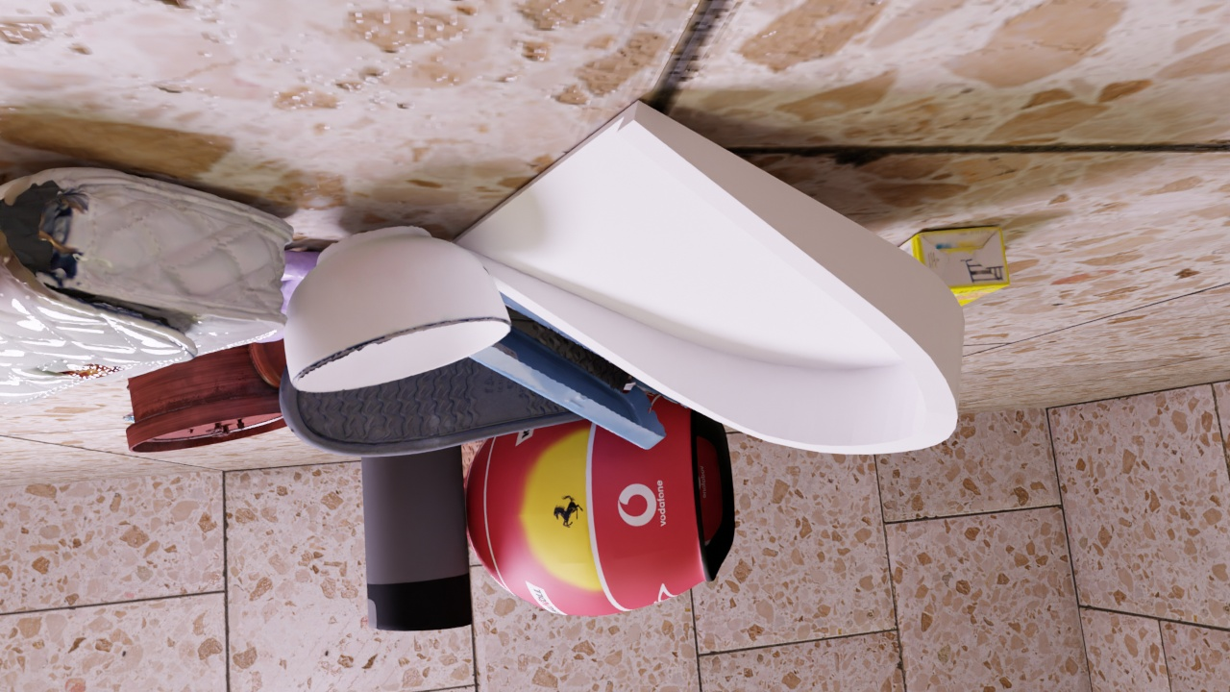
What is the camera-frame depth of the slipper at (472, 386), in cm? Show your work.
Opposite edges: (289, 428), (604, 359)
Real size parallel to the image plane ≈ 23.3 cm
Apparent size = √((604 - 289)² + (428 - 359)²) = 322 px
Focal length ≈ 880 px
Distance = focal length · real size / apparent size = 880 · 23.3 / 322 = 63.7 cm
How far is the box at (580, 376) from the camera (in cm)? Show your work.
Opposite edges: (489, 346), (664, 437)
Real size parallel to the image plane ≈ 13.4 cm
Apparent size = √((664 - 489)² + (437 - 346)²) = 197 px
Distance = focal length · real size / apparent size = 880 · 13.4 / 197 = 59.9 cm
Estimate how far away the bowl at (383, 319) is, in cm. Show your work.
Opposite edges: (286, 360), (508, 309)
Real size parallel to the image plane ≈ 11.8 cm
Apparent size = √((508 - 286)² + (360 - 309)²) = 228 px
Distance = focal length · real size / apparent size = 880 · 11.8 / 228 = 45.5 cm
